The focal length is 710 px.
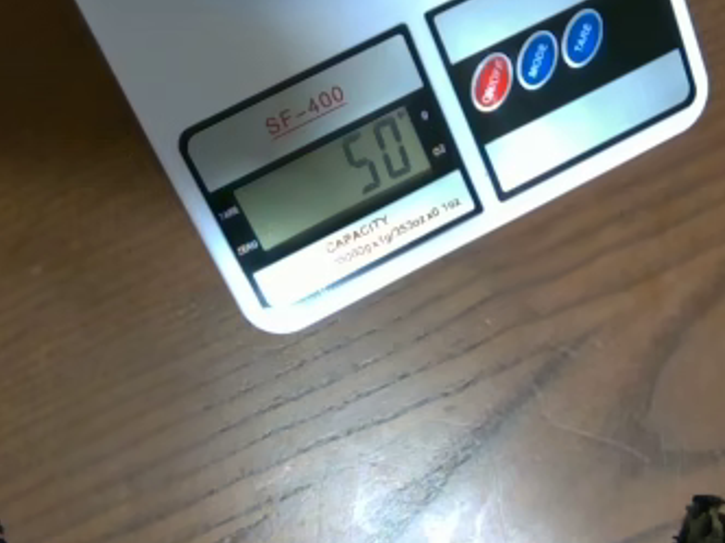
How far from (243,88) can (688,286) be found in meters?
0.154

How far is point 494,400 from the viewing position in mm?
224

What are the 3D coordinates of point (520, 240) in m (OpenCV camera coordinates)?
(0.049, -0.009, 0.222)

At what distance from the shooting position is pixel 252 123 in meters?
0.184

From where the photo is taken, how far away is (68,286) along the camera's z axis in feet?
0.657

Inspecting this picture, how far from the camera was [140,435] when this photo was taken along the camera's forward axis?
207mm

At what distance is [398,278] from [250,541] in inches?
3.67

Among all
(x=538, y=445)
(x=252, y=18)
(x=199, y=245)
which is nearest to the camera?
(x=252, y=18)

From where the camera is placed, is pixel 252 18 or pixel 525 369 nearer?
pixel 252 18

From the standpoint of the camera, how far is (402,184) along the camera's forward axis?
0.643 feet

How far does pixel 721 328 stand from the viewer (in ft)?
0.770

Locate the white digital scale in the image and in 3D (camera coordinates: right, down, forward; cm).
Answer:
(560, 62), at (5.4, -5.8, 19.9)

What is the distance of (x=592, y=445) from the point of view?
23.1cm

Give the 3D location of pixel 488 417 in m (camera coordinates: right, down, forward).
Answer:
(0.040, 0.046, 0.224)

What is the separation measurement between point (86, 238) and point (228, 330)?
4.8 centimetres

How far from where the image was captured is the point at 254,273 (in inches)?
7.53

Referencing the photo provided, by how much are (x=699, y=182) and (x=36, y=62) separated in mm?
203

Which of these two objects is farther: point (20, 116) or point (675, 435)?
point (675, 435)
